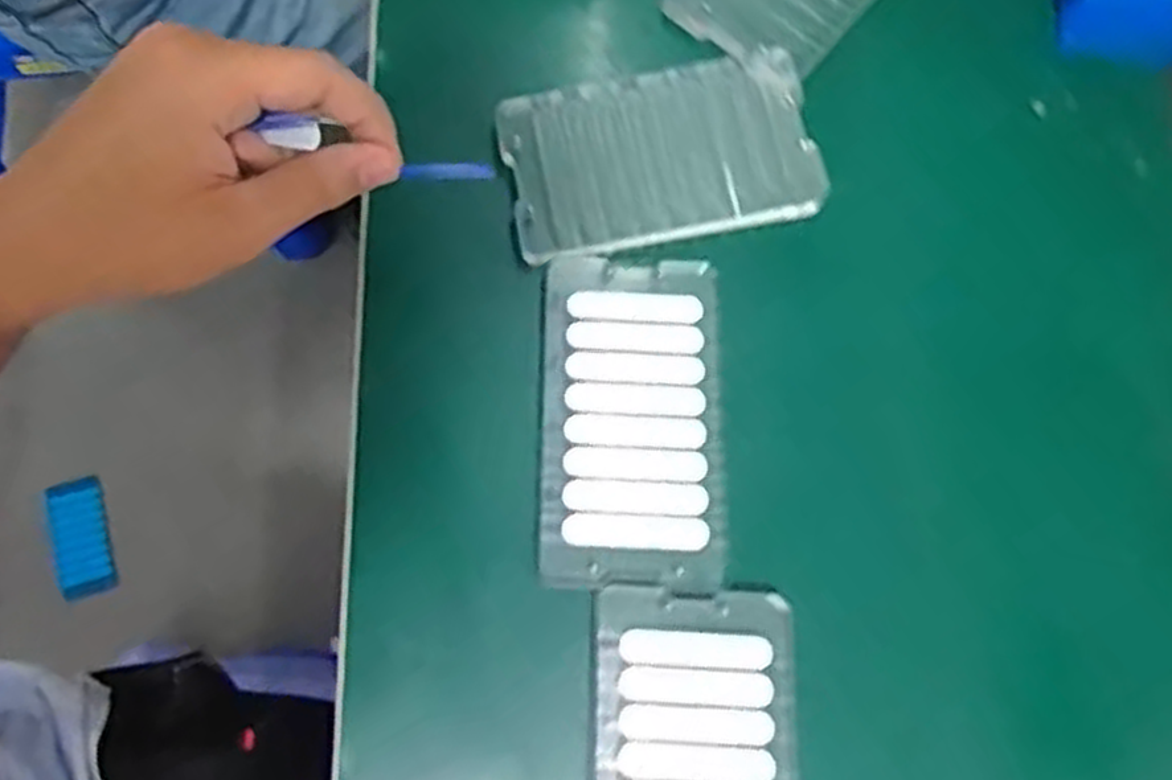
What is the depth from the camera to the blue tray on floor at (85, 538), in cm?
108.4
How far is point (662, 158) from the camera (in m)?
0.41
